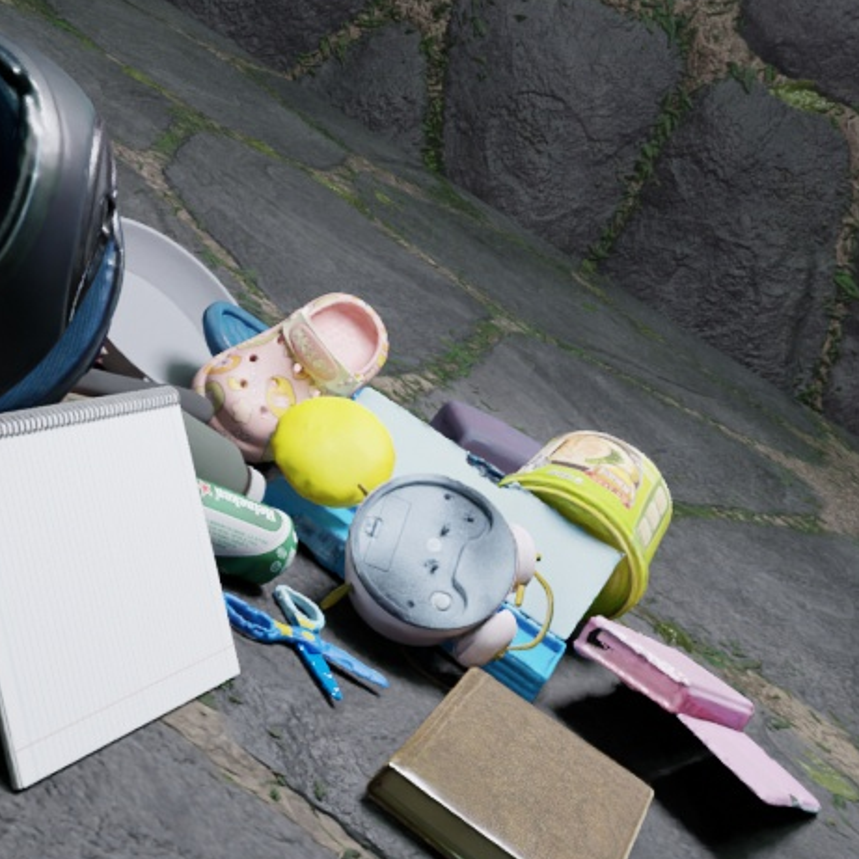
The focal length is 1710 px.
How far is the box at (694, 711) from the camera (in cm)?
127.4
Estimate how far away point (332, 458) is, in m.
1.232
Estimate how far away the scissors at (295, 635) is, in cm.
111.6
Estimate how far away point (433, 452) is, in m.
1.252
